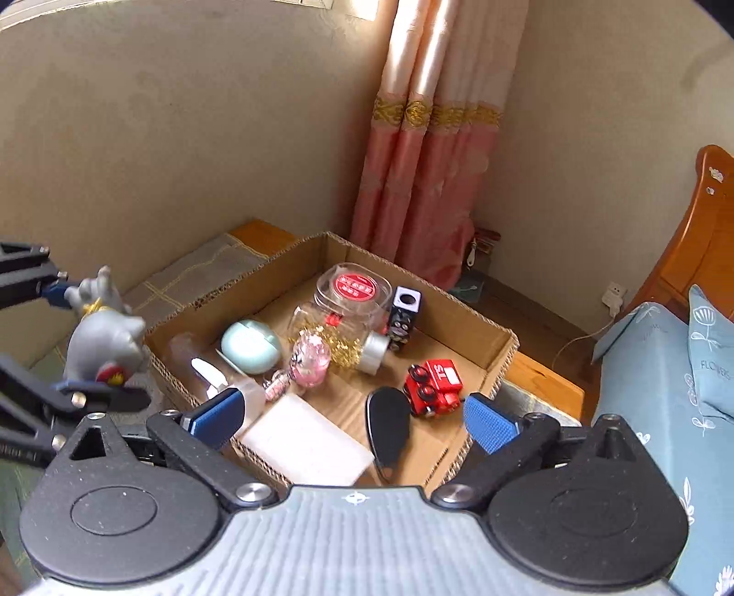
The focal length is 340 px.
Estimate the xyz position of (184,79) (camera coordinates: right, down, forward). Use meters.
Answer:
(-0.196, -0.271, 0.288)

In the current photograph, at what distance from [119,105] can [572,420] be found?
2.033 ft

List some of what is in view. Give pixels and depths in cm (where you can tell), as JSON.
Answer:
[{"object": "black-and-white cube", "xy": [403, 311], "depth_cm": 33.8}, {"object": "mint egg-shaped case", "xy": [249, 345], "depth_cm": 30.0}, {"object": "pink curtain", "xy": [427, 183], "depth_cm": 69.7}, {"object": "red-lidded clear jar", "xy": [353, 289]}, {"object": "pink bottle keychain", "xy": [312, 353], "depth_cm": 28.8}, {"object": "red toy train", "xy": [436, 383], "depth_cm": 30.2}]

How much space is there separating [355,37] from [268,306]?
50.7 centimetres

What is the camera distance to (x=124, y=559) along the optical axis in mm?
31

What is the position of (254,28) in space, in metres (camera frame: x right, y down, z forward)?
(-0.129, -0.371, 0.312)

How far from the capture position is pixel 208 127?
362 millimetres

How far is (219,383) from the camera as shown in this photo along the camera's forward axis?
0.832ft

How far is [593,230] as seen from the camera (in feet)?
3.29

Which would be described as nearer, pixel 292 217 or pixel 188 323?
pixel 188 323

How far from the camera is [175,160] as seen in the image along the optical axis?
1.145 ft

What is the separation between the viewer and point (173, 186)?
0.37m

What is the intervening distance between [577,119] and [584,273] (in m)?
0.59

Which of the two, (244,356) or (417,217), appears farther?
(417,217)

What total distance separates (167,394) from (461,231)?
3.230 feet

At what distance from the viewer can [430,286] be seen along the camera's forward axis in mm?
353

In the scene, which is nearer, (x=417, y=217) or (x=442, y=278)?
(x=417, y=217)

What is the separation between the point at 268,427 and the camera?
237 mm
